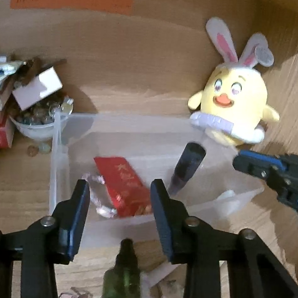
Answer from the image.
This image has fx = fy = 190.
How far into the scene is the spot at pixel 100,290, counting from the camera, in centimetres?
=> 15.6
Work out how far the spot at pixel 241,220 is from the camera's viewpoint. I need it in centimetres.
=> 27.4
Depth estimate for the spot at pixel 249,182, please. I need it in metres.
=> 0.250
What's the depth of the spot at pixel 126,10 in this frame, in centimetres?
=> 27.0
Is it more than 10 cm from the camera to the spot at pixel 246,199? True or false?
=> True.
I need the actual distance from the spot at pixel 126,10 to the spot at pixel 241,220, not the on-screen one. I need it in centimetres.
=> 40.0
